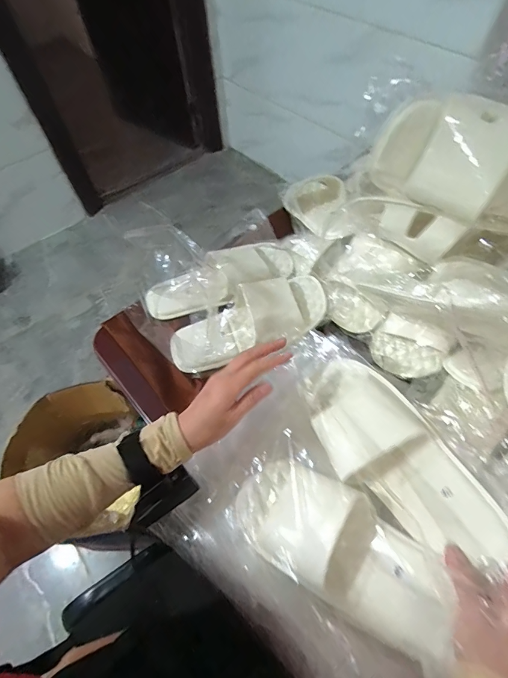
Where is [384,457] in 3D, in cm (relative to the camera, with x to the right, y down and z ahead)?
(15.8, 14.3, 43.0)

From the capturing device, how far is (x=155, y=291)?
24.10 inches

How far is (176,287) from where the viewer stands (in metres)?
0.57

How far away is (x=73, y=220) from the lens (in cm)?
216.2

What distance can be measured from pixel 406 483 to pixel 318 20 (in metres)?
1.88

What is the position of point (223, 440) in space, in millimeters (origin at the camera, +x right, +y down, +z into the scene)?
(-41, 133, 469)

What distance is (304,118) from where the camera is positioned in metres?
1.85

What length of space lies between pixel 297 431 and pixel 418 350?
0.753 ft

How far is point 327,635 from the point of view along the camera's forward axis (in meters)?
0.35

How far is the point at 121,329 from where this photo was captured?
588mm

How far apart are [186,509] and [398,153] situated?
50.0 centimetres

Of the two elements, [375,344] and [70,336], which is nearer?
[375,344]

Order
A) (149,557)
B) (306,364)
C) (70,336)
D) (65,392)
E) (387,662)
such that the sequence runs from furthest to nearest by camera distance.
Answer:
(70,336) > (65,392) > (149,557) > (306,364) > (387,662)

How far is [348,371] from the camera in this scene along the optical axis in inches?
18.44

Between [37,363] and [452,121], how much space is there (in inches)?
62.38

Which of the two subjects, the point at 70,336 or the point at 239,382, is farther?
the point at 70,336

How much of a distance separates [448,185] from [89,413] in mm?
979

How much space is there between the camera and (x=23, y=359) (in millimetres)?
1507

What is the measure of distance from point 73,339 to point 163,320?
106.5cm

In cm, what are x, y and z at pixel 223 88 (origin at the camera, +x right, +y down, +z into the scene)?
(-17.4, -140.1, 199.6)

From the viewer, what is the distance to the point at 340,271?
54.0 centimetres

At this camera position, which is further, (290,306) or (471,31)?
(471,31)

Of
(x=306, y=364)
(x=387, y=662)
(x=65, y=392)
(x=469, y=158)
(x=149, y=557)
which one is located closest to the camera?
(x=387, y=662)
